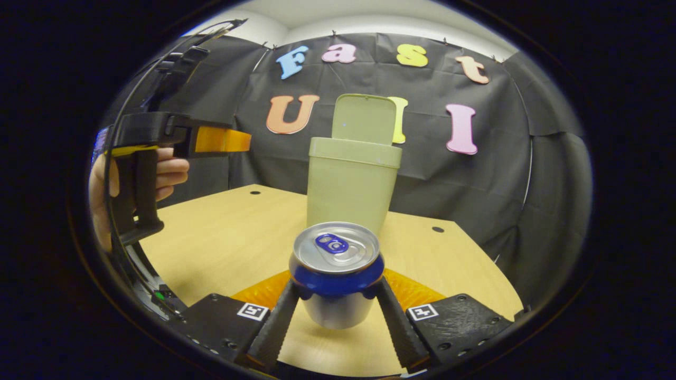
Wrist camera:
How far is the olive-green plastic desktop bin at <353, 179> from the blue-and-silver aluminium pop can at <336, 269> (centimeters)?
about 27.1cm
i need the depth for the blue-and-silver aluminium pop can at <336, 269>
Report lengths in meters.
about 0.087m
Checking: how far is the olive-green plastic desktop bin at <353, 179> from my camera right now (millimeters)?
about 343mm
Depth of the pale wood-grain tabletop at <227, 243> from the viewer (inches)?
about 13.7in
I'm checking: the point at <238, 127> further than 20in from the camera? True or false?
true
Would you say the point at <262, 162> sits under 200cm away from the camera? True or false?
true
